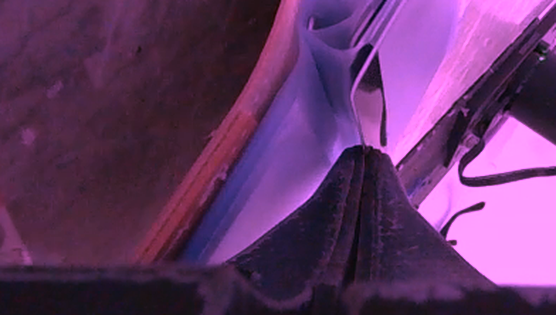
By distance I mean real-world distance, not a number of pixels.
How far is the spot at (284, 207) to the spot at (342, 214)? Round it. About 3 cm
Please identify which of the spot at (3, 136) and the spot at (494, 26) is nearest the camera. The spot at (3, 136)
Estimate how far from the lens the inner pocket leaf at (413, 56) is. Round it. About 16 cm
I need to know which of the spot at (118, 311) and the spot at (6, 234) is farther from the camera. The spot at (6, 234)
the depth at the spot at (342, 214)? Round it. About 10 cm
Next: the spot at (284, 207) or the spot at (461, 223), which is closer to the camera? The spot at (284, 207)
